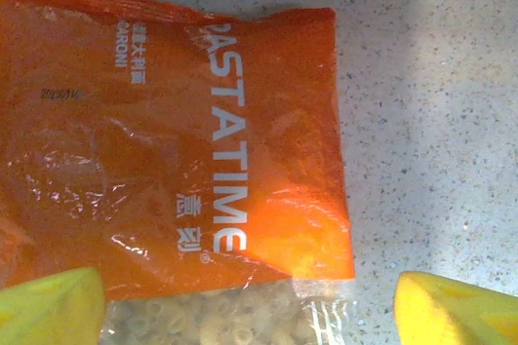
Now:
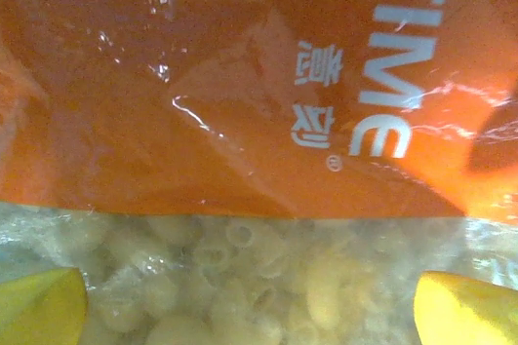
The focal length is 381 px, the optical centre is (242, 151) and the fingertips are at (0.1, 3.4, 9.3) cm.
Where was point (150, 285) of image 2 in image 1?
out of view
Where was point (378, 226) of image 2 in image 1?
[240, 291]
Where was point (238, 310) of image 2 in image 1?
out of view
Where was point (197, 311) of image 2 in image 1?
out of view
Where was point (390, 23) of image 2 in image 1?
[222, 181]
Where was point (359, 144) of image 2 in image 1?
[218, 245]
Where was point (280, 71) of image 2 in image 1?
[168, 212]
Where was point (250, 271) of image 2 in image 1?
[163, 330]
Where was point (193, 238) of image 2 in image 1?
[126, 314]
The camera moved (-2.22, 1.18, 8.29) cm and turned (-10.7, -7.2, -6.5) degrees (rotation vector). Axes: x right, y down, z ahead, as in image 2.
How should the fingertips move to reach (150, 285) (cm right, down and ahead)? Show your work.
Match in image 1: out of view, so can't triangulate
Depth: about 9.8 cm
Right of the camera = (x - centre x) * depth / focal length = (150 - 242) * 9.8 / 381 = -2.4 cm
Down from the camera = (y - centre y) * depth / focal length = (285 - 151) * 9.8 / 381 = 3.4 cm
From the fingertips = (right, down, depth) - fingertips = (-2.4, 3.4, 9.8) - (0.1, 3.4, 9.3) = (-2.5, 0.0, 0.5) cm
If I closed now, would that point be between the fingertips? maybe
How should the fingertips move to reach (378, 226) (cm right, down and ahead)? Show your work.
Match in image 1: (240, 291)
Lens distortion: small
With the camera's turn undone = (240, 291) rotated by (10.7, 7.2, 6.5) degrees = (276, 217)
Parallax in x = 276 - 378 = -102 px
Pixels from centre = 276 - 242 = 34 px
Depth = (focal length * move right - pixels from centre * move ahead) / parallax = (381 * (-2.22) - 34 * 8.29) / (-102) = (-845.82 - 281.86) / (-102) = -1127.68 / (-102) = 11.1 cm
Right of the camera = (x - centre x) * depth / focal length = (378 - 242) * 11.1 / 381 = 4.0 cm
Down from the camera = (y - centre y) * depth / focal length = (226 - 151) * 11.1 / 381 = 2.2 cm
From the fingertips = (right, down, depth) - fingertips = (4.0, 2.2, 11.1) - (0.1, 3.4, 9.3) = (3.9, -1.2, 1.8) cm
If I closed now, would that point be between the fingertips? no
